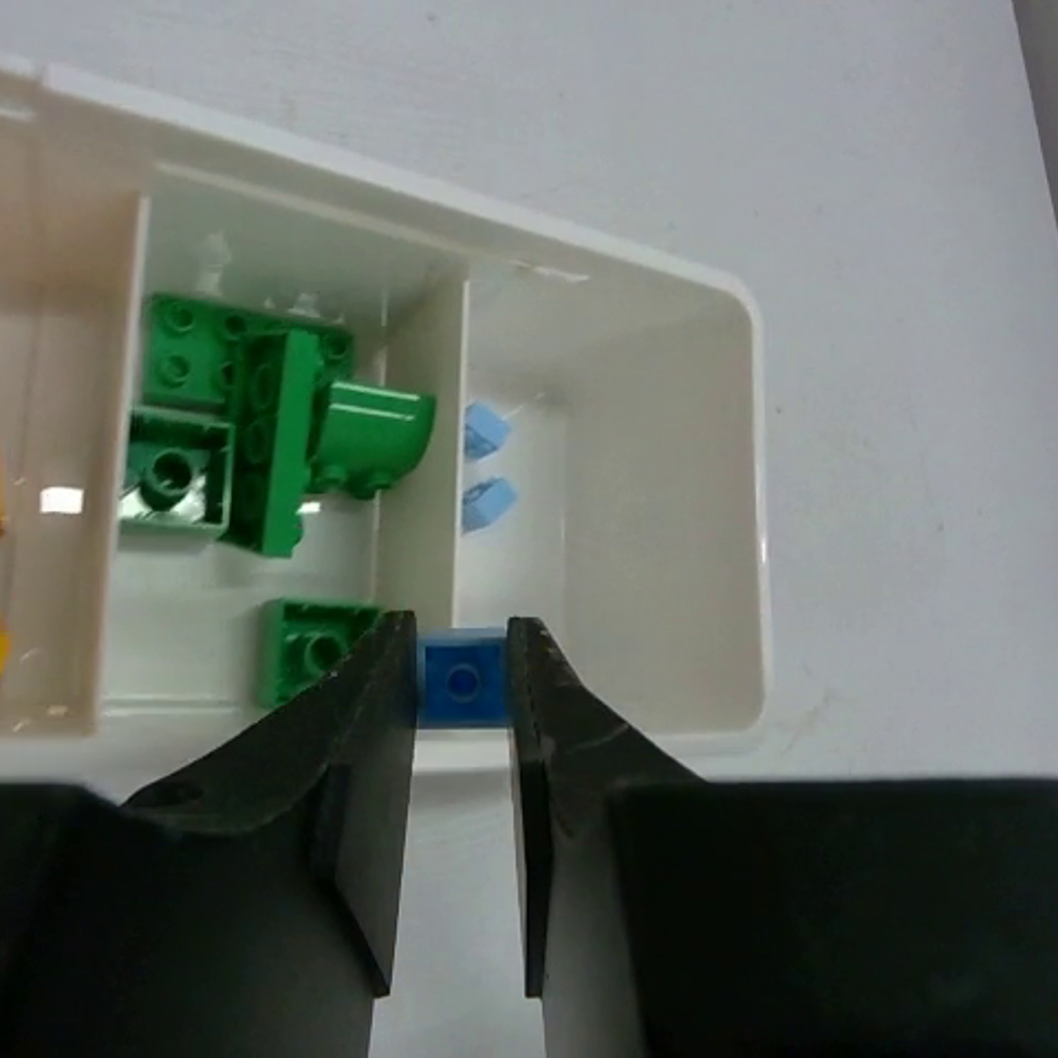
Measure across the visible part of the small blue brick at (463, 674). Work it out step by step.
Real span ≈ 1.7 cm
Edges: (463, 629), (463, 726)
Span in pixels = 726 - 629 = 97 px
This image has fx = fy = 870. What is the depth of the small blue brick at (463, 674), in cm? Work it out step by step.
Distance = focal length · real span / span in pixels = 870 · 1.7 / 97 = 15.2 cm
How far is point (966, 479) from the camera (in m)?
0.47
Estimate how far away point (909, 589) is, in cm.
42.9
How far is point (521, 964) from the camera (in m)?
0.30
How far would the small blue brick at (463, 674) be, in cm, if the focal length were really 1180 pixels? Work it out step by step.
Distance = focal length · real span / span in pixels = 1180 · 1.7 / 97 = 20.7 cm
